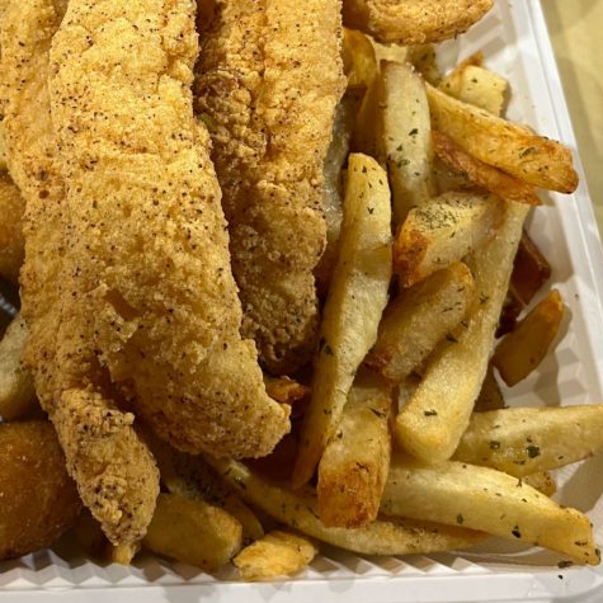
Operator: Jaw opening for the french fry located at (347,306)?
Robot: 14mm
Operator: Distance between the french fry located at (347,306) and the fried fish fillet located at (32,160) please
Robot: 88mm
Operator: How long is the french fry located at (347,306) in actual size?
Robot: 81mm
